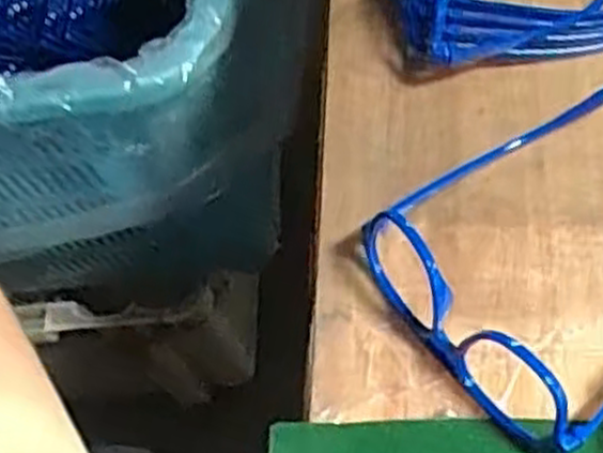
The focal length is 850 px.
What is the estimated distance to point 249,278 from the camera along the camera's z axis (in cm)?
91.5

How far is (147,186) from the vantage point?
0.657 meters

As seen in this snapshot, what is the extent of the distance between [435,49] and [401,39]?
2.0 centimetres

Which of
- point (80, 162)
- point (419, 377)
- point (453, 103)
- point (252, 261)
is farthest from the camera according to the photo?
point (252, 261)

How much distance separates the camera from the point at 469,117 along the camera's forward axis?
1.291ft

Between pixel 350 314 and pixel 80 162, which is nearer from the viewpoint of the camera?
pixel 350 314

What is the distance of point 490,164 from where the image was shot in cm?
37.9

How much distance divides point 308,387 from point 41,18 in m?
0.719

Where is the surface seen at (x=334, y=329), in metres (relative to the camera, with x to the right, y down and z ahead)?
(0.014, 0.043, 0.356)

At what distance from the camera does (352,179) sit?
0.393m

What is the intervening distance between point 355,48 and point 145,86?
0.197 metres

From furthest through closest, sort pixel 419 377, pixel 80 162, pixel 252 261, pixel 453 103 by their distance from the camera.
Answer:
1. pixel 252 261
2. pixel 80 162
3. pixel 453 103
4. pixel 419 377

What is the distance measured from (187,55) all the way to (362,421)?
0.333 m

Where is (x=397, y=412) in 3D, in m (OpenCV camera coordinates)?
(0.038, 0.073, 0.332)

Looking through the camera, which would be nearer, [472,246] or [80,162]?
[472,246]

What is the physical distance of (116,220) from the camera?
697 millimetres

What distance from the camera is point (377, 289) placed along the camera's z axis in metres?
0.357

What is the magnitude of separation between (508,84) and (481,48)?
0.080 feet

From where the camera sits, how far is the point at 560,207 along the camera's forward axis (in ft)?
1.189

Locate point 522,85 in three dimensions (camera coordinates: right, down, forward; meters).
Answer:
(0.104, -0.067, 0.394)

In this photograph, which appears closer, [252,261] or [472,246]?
[472,246]

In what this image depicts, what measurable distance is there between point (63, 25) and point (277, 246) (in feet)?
1.026

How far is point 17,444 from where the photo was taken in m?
0.207
